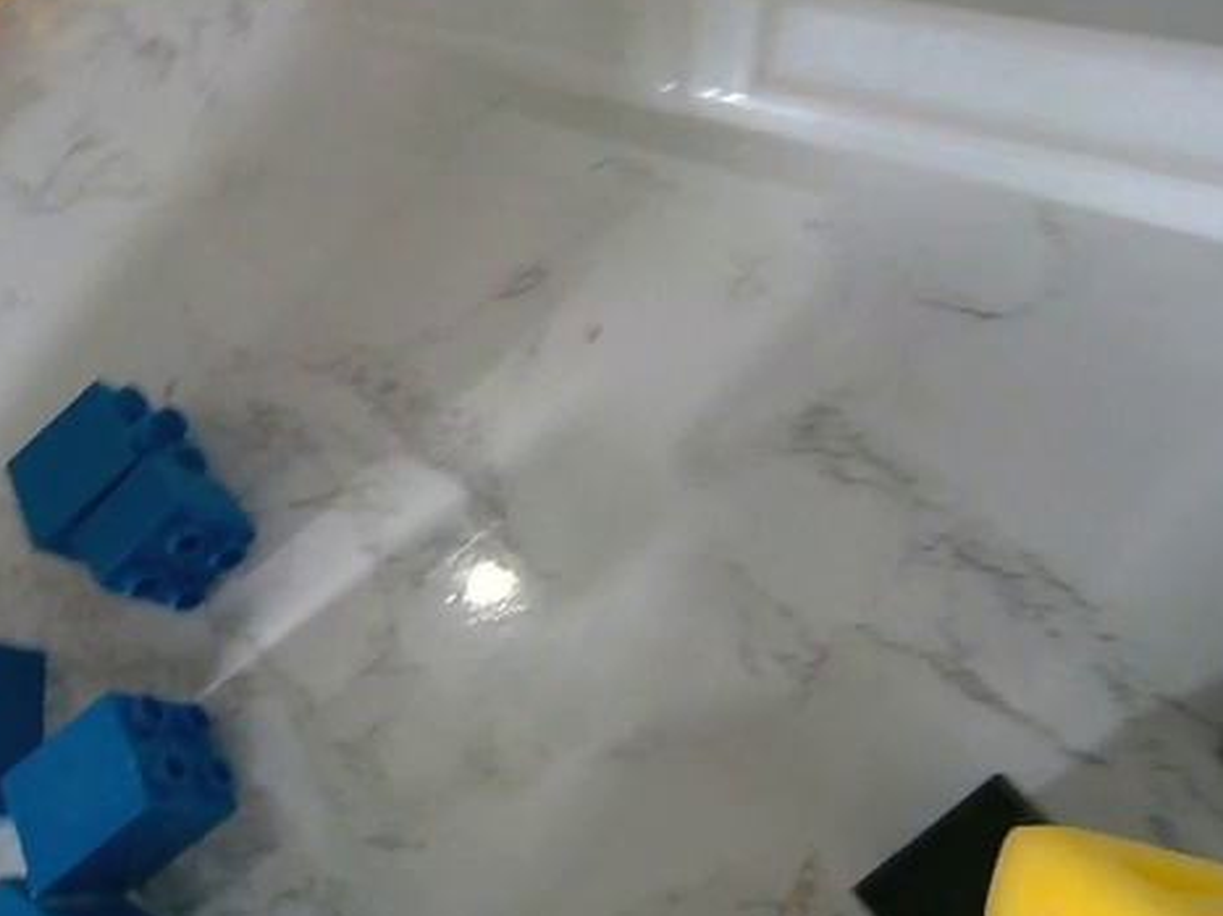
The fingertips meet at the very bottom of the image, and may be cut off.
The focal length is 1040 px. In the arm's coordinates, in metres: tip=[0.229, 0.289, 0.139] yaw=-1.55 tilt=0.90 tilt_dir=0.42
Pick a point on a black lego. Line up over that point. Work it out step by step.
Black lego: pixel (951, 904)
Spot straight below the gripper: (779, 883)
Offset right in the image ≈ 0.031 m
Offset up in the image ≈ -0.004 m
Image right, in the arm's axes = (cos(yaw), sin(yaw)) = (cos(-1.55), sin(-1.55)) = (0.021, -1.000)
Image up, in the arm's axes = (-sin(yaw), cos(yaw)) = (1.000, 0.021)
Move = offset right * image right + offset up * image up = 0.031 * (0.021, -1.000) + (-0.004) * (1.000, 0.021) = (-0.003, -0.031) m
Goal = tip + move = (0.229, 0.289) + (-0.003, -0.031) = (0.226, 0.258) m
Length of the move = sqrt((-0.003)^2 + (-0.031)^2) = 0.031 m
Lined up already (within 0.02 m)? 0.031 >= 0.02, so no
